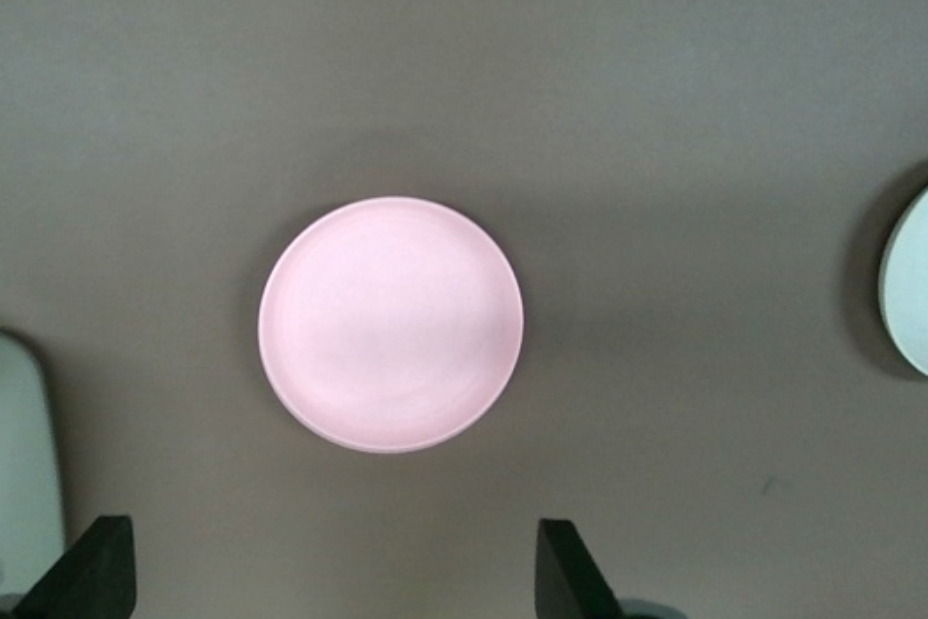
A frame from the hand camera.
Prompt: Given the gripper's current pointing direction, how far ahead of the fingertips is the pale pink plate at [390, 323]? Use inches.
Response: 14.6

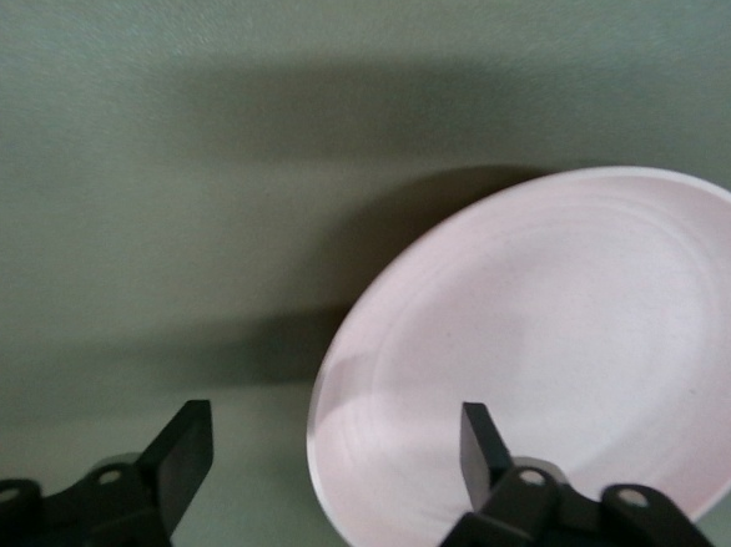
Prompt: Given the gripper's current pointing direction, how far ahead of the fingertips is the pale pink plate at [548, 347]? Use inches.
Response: 1.3

